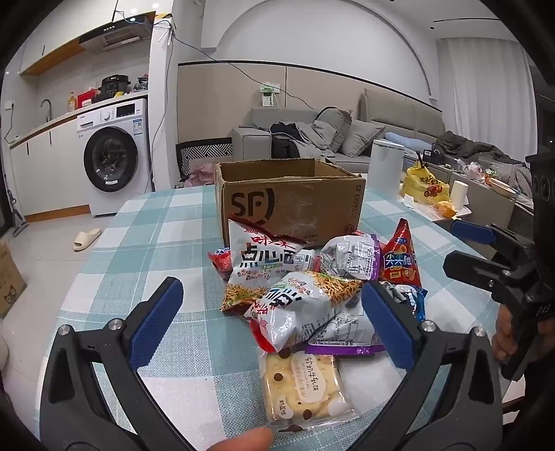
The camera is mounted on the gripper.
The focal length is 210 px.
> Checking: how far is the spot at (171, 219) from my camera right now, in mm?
~477mm
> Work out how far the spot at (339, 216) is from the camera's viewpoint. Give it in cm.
~37.0cm
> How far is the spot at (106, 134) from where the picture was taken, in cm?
~129.2cm
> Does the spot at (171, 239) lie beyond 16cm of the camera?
Yes
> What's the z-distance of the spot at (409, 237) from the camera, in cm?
~27.3cm
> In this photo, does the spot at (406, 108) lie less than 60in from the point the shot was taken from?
No
